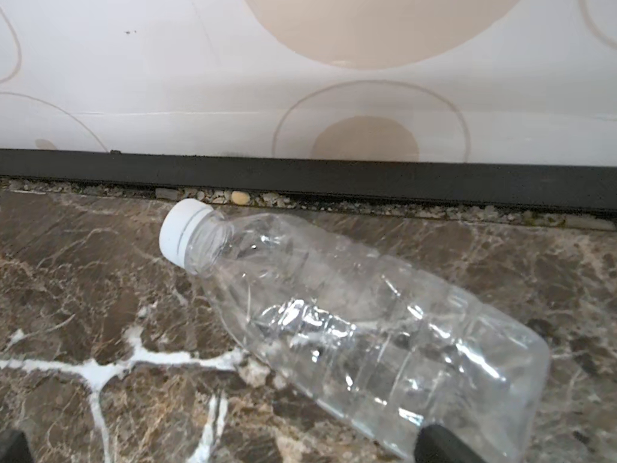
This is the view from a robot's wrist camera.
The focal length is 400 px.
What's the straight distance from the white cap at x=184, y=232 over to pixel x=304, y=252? Approx. 0.06 meters.
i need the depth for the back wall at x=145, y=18 Approx. 0.17 meters.
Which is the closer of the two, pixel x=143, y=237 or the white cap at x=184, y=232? The white cap at x=184, y=232.
